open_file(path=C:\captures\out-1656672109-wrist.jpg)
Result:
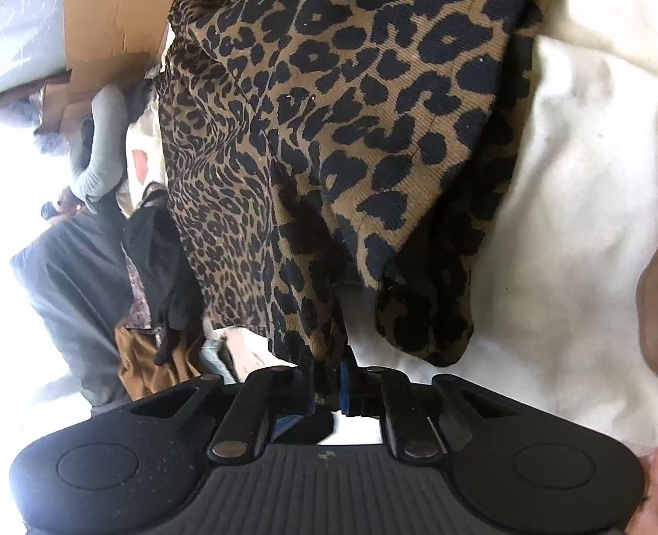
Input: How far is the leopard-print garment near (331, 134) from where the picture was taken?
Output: 0.110 metres
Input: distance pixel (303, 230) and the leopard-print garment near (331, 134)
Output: 0.039 metres
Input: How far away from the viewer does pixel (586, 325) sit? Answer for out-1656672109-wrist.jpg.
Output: 0.076 metres
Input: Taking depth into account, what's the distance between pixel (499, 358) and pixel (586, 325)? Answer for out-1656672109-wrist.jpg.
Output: 0.036 metres
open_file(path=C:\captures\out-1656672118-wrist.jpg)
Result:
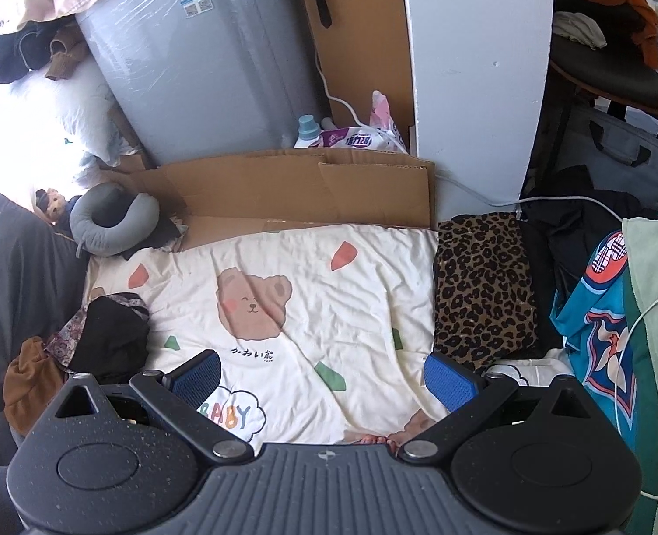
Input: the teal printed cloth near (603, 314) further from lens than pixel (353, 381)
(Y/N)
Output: N
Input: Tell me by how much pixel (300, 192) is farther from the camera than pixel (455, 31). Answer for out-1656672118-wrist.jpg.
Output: 0.407 metres
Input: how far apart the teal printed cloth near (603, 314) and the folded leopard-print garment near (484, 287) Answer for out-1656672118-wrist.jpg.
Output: 0.241 metres
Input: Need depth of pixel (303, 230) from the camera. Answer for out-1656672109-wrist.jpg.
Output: 0.128 metres
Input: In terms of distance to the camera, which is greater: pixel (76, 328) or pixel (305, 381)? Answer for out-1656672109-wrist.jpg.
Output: Pixel (76, 328)
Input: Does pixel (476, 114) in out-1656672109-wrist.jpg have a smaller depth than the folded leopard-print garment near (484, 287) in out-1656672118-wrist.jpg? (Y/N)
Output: Y
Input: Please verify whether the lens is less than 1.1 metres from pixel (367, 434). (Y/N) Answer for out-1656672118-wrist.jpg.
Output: Y
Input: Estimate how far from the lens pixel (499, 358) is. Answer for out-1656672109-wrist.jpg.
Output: 0.104 metres
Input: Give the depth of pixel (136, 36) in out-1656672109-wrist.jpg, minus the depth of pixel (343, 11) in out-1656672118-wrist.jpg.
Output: -0.186 metres
